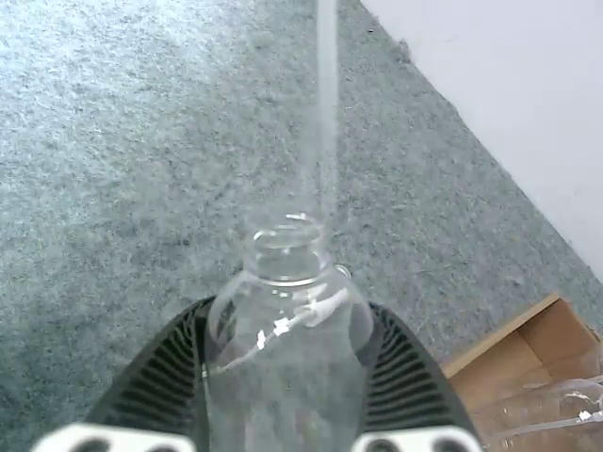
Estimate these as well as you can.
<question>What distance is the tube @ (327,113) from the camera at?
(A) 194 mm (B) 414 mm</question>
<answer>(B)</answer>
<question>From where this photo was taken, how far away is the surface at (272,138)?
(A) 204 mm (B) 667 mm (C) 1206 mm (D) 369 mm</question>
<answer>(D)</answer>
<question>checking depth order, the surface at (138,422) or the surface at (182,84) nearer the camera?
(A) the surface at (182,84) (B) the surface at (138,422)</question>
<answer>(B)</answer>
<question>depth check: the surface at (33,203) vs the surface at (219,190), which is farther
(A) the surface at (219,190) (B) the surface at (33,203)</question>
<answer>(A)</answer>
